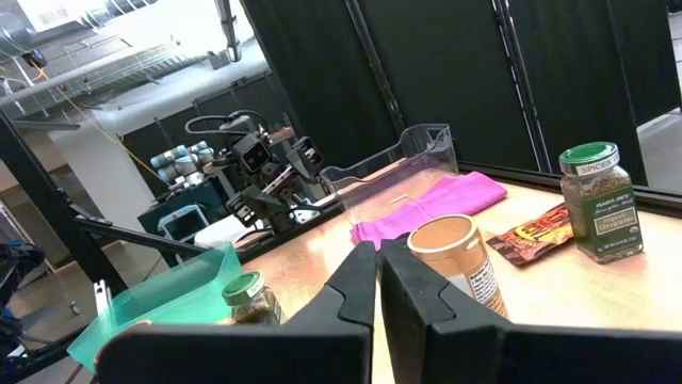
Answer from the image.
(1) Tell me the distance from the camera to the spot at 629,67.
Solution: 2.24 m
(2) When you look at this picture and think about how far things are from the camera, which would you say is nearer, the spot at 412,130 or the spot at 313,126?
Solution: The spot at 412,130
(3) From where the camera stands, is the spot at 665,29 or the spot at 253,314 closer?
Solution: The spot at 253,314
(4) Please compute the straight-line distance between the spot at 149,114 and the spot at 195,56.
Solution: 1.02 m
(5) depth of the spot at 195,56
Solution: 4.63 m
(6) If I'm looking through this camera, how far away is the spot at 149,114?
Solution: 4.72 m
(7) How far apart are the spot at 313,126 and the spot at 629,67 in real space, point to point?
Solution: 2.18 m
